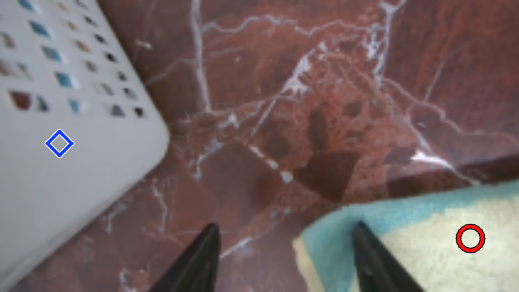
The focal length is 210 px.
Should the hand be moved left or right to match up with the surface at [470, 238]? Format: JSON {"result": "right"}
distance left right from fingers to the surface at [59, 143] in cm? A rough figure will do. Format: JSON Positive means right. {"right_cm": -7}
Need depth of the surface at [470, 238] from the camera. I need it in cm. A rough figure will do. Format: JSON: {"result_cm": 8}
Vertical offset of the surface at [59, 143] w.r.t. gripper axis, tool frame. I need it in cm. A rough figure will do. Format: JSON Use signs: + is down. {"down_cm": -5}
